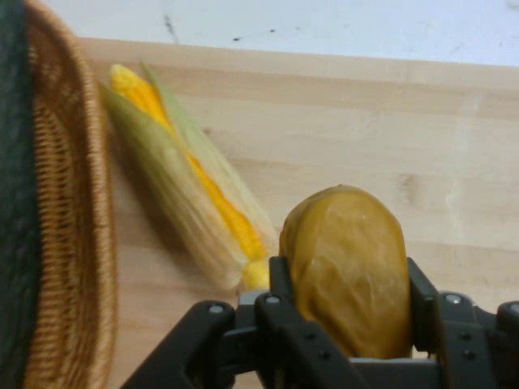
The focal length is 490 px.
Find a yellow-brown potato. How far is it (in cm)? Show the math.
Position in the image: (348, 267)
Opposite edges: (291, 280), (407, 267)
Apparent span = √((407 - 291)² + (280 - 267)²) = 117 px
True span ≈ 3.8 cm
Depth = focal length × true span / apparent span = 490 × 3.8 / 117 = 15.9 cm
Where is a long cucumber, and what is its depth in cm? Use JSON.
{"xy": [15, 203], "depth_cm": 29.2}
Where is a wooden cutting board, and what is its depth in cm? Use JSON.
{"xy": [366, 121], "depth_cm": 36.6}
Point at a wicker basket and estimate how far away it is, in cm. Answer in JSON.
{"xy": [70, 218], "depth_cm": 35.0}
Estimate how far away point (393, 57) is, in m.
0.383
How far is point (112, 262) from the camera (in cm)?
26.6
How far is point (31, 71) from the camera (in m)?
0.309
